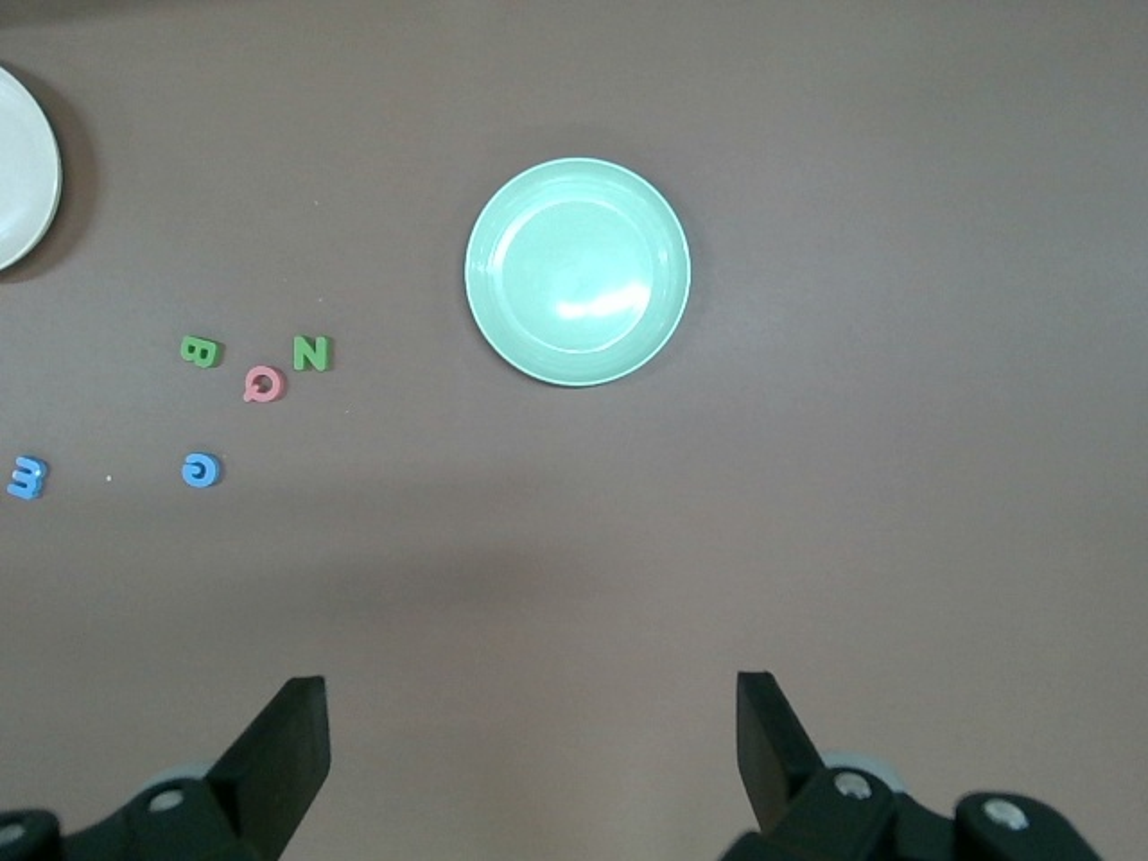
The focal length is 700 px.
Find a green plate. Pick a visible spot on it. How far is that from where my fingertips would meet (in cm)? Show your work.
Where the fingertips would meet: pixel (532, 686), depth ≈ 16.4 cm
Green plate: pixel (576, 252), depth ≈ 62.7 cm
Forward = object depth - fingertip depth = 62.7 - 16.4 = 46.3 cm
Right of the fingertips ≈ 0.9 cm
Down from the fingertips ≈ -22.4 cm
Total distance = √(forward² + right² + down²) = √(46.3² + 0.9² + (-22.4)²) = 51.4 cm
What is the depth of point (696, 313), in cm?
63.6
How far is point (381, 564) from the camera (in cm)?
65.4
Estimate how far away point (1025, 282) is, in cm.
63.2
